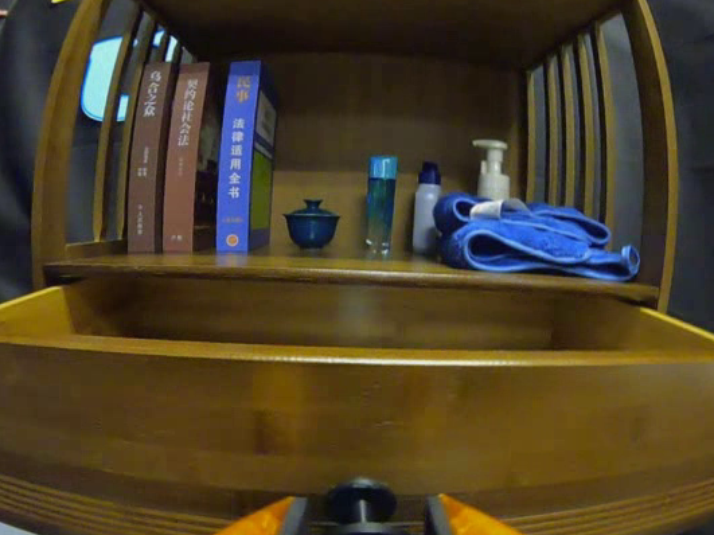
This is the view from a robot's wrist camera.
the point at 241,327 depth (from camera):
16.6 inches
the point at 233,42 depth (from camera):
22.8 inches
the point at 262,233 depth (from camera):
23.6 inches
